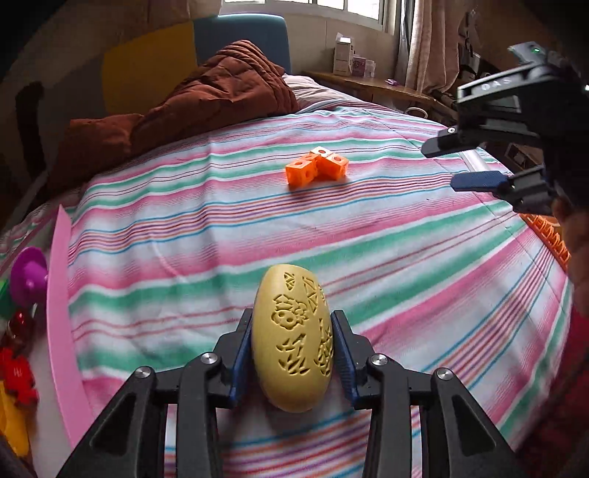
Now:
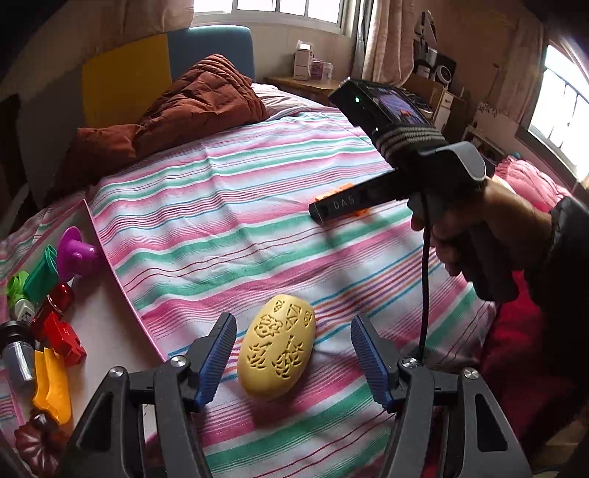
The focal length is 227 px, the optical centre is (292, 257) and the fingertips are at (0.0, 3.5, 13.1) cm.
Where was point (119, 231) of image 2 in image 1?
[81, 252]
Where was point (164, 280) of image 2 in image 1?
[104, 343]
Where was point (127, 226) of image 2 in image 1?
[90, 247]
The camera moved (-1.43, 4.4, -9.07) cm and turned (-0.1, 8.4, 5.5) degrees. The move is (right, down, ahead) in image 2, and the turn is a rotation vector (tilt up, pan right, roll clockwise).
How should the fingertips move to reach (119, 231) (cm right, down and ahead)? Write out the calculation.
In image 1: (81, 252)
Lens distortion: too large to triangulate
Depth by eye ≈ 19.8 cm
Right of the camera ≈ -19.4 cm
Down from the camera ≈ -3.0 cm
Offset = (right, down, depth) - fingertips = (-19.4, -3.0, 19.8) - (0.0, 3.5, 13.1) = (-19.4, -6.5, 6.7) cm
Would closing now pinch that exact spot? no
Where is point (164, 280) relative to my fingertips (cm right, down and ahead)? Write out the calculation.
In image 1: (104, 343)
Lens distortion: too large to triangulate
Depth by eye ≈ 16.9 cm
Right of the camera ≈ -10.8 cm
Down from the camera ≈ 2.0 cm
Offset = (right, down, depth) - fingertips = (-10.8, 2.0, 16.9) - (0.0, 3.5, 13.1) = (-10.8, -1.5, 3.8) cm
Would closing now pinch that exact spot? no
